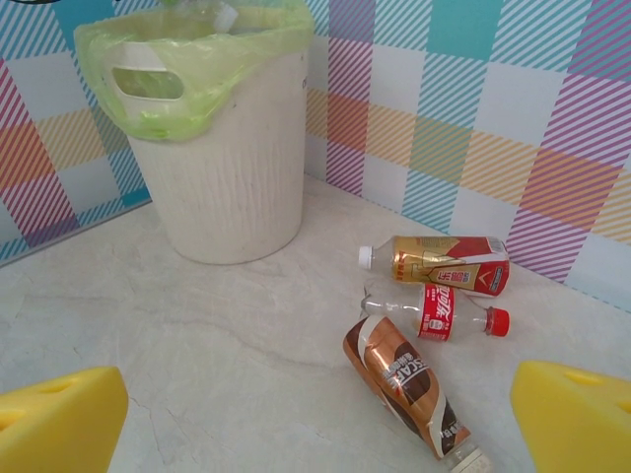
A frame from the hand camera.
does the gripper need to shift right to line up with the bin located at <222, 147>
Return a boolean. false
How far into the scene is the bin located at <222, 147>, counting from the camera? 43.6 centimetres
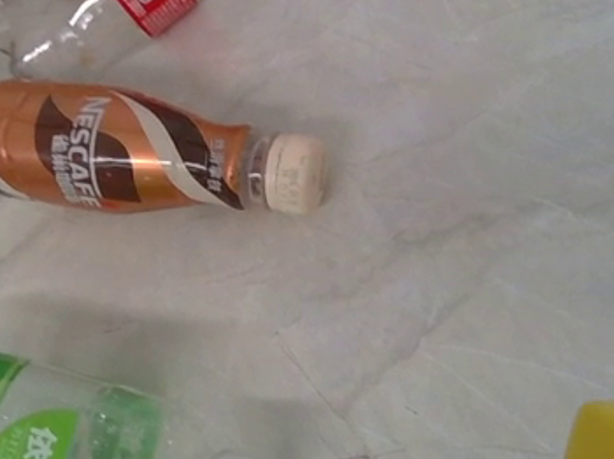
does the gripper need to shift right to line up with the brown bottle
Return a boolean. false
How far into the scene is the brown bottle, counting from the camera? 28.9 centimetres
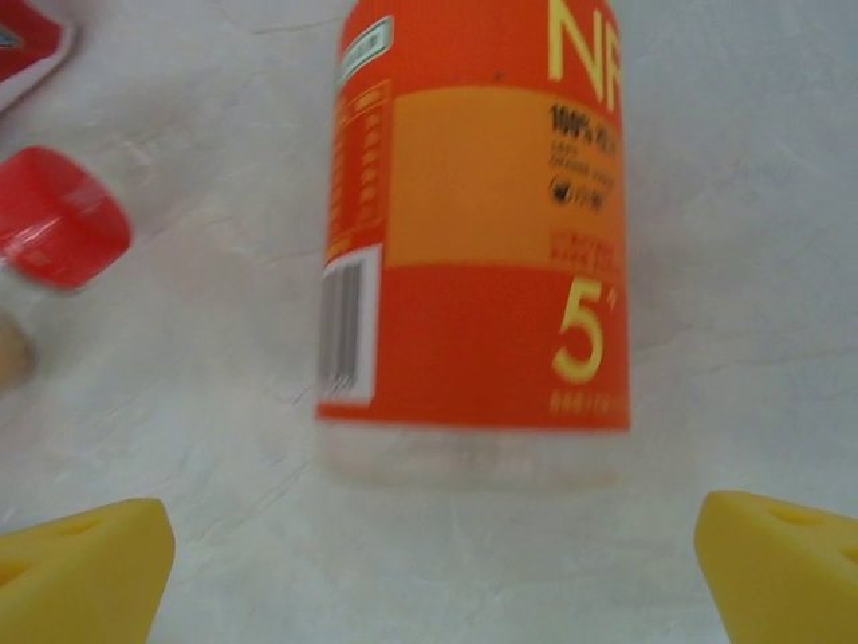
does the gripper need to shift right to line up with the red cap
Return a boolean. false
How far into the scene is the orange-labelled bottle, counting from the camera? 7.7 centimetres
